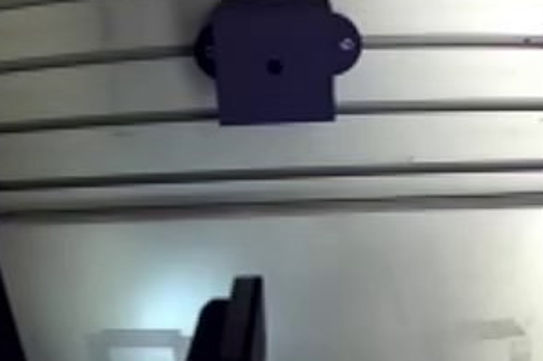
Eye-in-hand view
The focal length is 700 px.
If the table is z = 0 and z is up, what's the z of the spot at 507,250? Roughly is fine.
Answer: 0 inches.
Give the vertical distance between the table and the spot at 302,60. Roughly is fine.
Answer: 3 inches.
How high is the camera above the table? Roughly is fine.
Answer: 20 inches.
